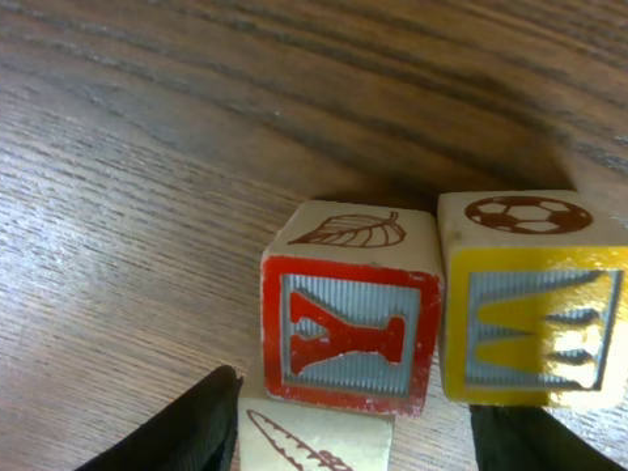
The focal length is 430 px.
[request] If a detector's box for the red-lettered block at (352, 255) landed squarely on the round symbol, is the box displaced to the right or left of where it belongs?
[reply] Right
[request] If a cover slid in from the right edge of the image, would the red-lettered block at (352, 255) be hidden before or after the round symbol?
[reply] After
